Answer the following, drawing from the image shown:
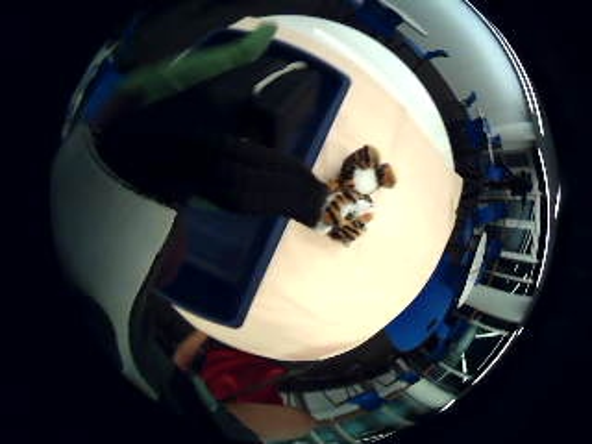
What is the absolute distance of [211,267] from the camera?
0.229 meters

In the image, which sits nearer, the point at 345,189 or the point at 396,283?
the point at 345,189

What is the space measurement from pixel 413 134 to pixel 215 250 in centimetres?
58.2

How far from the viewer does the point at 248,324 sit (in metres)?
0.266

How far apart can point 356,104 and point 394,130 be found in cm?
12.7

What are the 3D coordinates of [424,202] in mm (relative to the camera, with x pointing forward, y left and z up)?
(330, -375, 33)

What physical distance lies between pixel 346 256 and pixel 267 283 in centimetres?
18.0

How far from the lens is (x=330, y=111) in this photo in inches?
6.29

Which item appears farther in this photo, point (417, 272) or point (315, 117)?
point (417, 272)

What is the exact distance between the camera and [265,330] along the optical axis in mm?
275

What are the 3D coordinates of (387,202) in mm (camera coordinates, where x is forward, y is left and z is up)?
(300, -208, 26)

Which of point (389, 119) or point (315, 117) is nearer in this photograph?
point (315, 117)

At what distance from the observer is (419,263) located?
35.1cm

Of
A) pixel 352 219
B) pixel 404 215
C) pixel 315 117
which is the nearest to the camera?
pixel 315 117

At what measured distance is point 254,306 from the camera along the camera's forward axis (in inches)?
10.36

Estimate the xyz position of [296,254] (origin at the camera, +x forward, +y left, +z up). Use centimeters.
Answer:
(26.9, 0.7, -8.1)

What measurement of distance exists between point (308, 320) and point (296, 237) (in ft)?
0.732

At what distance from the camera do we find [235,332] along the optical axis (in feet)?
0.865

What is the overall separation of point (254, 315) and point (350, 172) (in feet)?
1.209

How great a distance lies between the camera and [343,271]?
11.56 inches

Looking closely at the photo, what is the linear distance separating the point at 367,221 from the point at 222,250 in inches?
10.43

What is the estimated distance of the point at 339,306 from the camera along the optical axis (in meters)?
0.302

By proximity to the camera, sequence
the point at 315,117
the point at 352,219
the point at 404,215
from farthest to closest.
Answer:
the point at 404,215 > the point at 352,219 > the point at 315,117
